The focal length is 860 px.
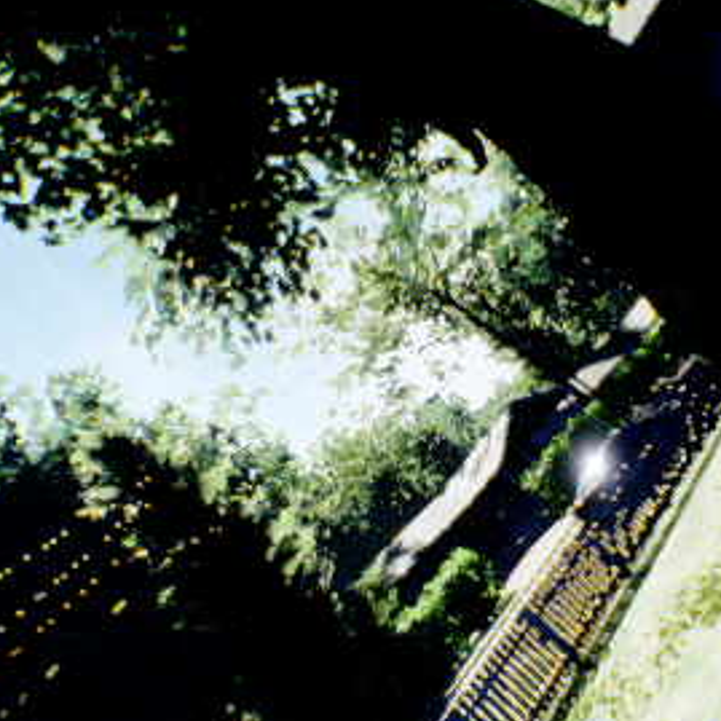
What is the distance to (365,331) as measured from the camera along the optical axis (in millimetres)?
75872

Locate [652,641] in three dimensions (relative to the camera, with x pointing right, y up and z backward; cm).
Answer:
(387, -372, -1079)

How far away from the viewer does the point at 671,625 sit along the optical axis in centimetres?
1055

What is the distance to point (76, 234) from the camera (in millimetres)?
13863

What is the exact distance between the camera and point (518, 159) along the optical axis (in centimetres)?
904

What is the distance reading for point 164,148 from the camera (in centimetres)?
1438

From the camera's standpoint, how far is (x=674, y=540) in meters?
14.4

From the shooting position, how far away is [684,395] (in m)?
19.9

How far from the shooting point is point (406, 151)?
68.4 ft

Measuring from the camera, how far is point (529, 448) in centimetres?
6057
